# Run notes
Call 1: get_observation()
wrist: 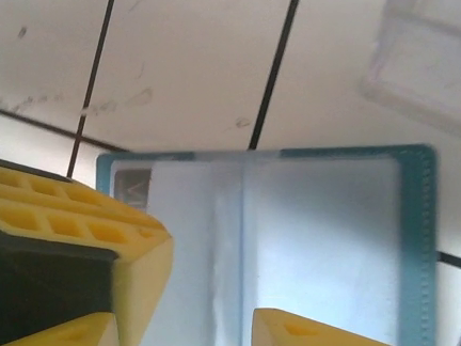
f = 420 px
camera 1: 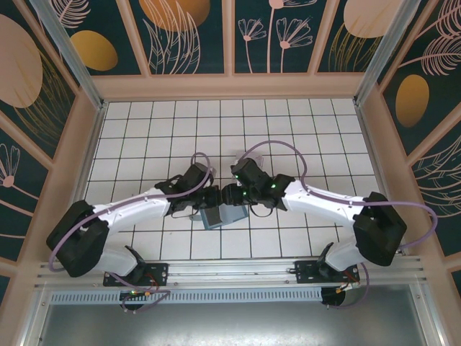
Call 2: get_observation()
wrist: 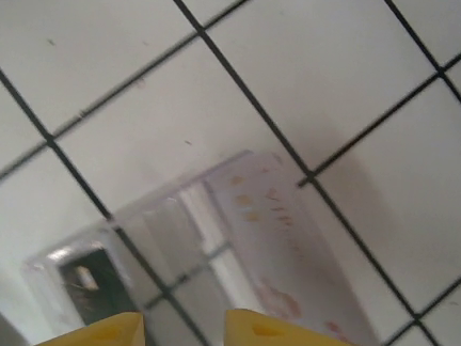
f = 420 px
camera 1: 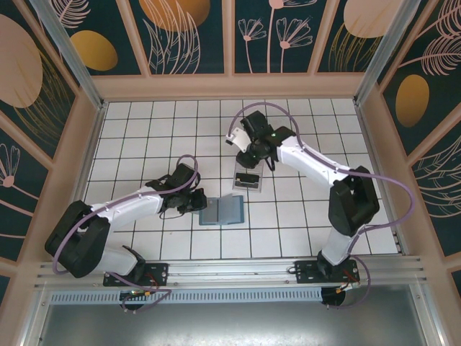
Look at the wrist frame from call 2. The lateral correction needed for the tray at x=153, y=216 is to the left.
